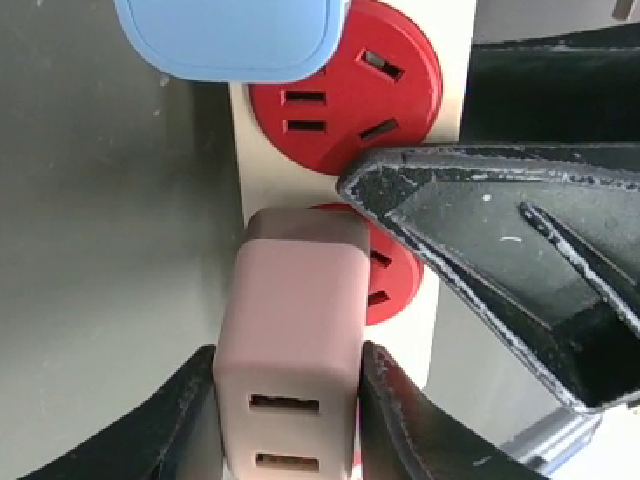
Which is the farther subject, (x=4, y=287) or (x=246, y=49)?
(x=4, y=287)

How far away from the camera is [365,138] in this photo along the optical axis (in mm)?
135

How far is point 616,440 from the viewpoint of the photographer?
787 millimetres

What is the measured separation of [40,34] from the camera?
0.120 meters

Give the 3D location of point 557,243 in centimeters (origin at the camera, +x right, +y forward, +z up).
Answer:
(4.8, 14.0, -0.1)

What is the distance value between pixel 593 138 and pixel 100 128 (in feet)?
0.379

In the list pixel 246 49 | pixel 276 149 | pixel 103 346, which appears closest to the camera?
pixel 246 49

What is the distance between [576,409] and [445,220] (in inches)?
2.19

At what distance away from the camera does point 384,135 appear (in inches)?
5.27

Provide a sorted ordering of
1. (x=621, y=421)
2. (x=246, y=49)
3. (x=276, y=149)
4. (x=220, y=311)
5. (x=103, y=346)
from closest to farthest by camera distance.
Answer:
(x=246, y=49)
(x=276, y=149)
(x=103, y=346)
(x=220, y=311)
(x=621, y=421)

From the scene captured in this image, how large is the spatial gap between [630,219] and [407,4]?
6.1 cm

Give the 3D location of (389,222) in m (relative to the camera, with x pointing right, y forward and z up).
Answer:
(0.014, 0.142, 0.003)

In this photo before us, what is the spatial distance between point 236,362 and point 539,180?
0.066m

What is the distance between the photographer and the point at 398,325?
167 millimetres

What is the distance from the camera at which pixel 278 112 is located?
0.432 feet

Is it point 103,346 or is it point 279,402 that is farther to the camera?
point 103,346

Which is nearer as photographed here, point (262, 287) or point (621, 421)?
point (262, 287)

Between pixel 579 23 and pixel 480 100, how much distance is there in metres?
0.150

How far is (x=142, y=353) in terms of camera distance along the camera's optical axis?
0.570 ft

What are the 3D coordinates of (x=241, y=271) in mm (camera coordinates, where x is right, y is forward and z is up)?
(-15, 131, -6)

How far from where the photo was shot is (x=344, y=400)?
12.1cm

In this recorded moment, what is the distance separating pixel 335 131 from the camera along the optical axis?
0.439 ft

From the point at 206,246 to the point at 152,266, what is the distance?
1.7cm
